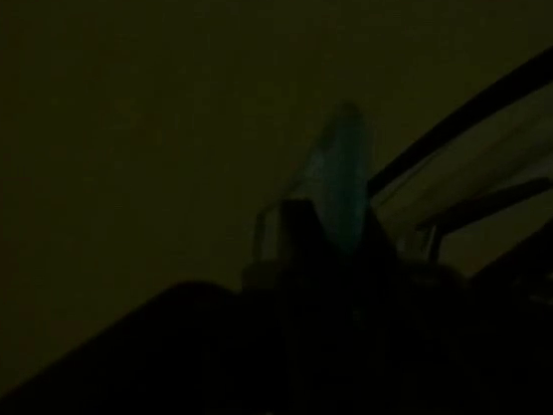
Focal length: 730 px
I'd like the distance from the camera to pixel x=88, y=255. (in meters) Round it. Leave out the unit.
0.80
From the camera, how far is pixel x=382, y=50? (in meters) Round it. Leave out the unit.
0.77
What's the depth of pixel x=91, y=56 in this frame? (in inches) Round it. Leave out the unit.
33
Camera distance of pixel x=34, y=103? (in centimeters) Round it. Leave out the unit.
83
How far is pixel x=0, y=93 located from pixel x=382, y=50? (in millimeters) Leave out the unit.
448
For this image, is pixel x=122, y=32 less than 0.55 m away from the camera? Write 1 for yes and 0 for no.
0
